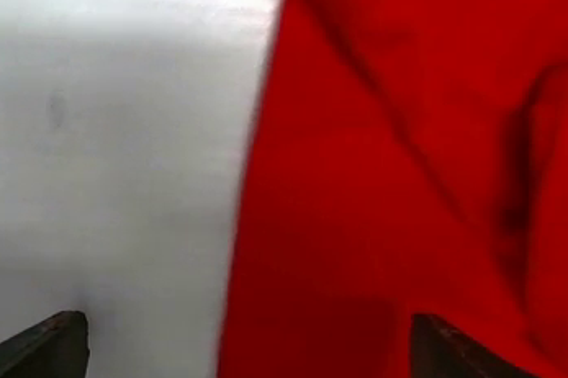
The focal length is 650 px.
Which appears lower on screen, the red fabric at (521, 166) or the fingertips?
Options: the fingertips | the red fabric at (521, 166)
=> the fingertips
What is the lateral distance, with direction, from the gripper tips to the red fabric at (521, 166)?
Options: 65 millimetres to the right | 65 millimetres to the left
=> 65 millimetres to the right
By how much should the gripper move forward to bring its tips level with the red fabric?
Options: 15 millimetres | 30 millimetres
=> 30 millimetres
